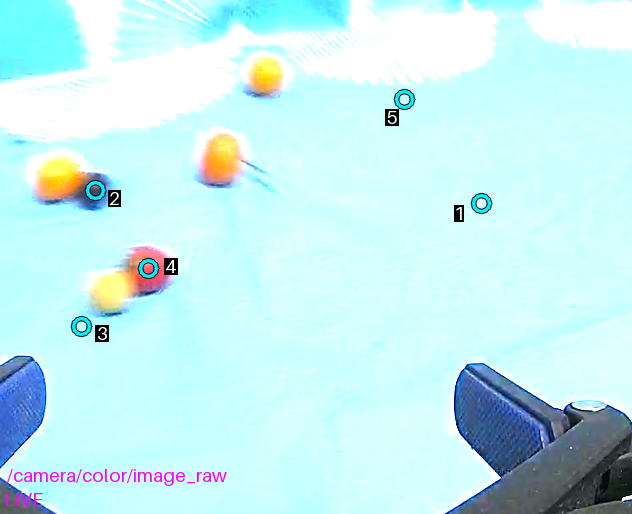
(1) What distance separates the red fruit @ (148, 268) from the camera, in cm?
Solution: Looks like 36.8 centimeters.
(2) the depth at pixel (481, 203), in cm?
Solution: The depth is 44.0 centimeters.
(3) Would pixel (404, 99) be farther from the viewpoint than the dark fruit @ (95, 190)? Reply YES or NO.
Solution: YES
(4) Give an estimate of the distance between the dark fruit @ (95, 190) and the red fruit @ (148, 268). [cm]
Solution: My estimate is 9.9 centimeters.
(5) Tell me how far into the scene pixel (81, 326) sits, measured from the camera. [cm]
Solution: Its depth is about 35.2 centimeters.
